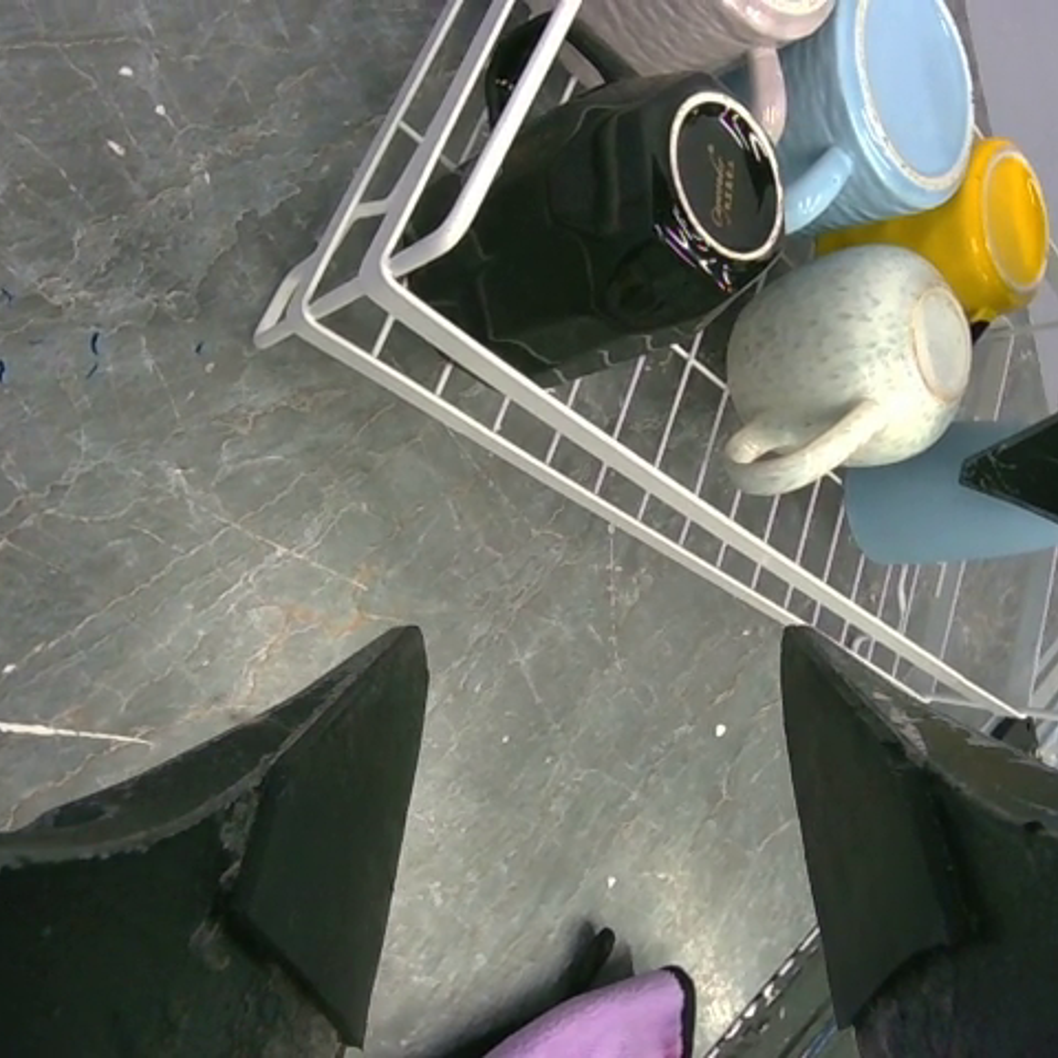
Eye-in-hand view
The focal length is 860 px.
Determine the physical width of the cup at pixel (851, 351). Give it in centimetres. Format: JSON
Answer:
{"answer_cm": 10.5}
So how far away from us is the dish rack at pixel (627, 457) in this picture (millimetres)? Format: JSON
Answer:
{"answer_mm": 280}
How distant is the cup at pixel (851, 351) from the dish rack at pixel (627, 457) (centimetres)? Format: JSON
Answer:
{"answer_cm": 12.1}
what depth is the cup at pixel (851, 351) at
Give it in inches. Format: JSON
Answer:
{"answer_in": 13.5}
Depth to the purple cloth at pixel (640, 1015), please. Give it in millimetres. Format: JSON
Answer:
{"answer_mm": 388}
